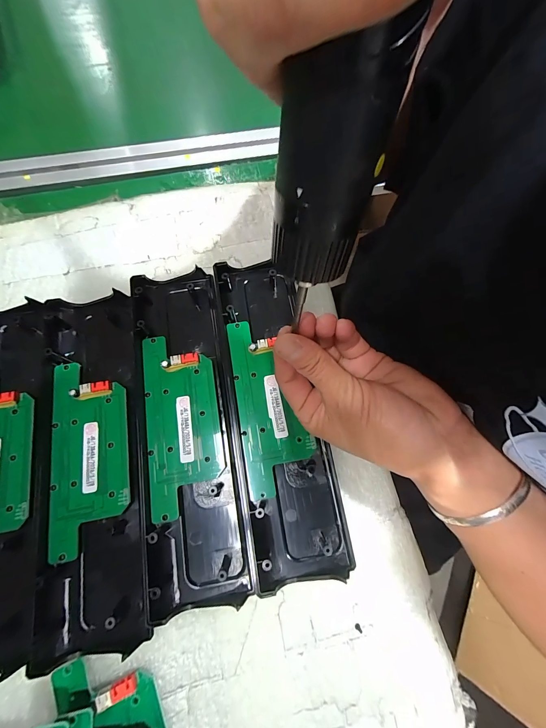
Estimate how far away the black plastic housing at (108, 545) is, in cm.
21.6
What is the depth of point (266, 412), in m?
0.22
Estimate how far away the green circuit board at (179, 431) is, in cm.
22.4
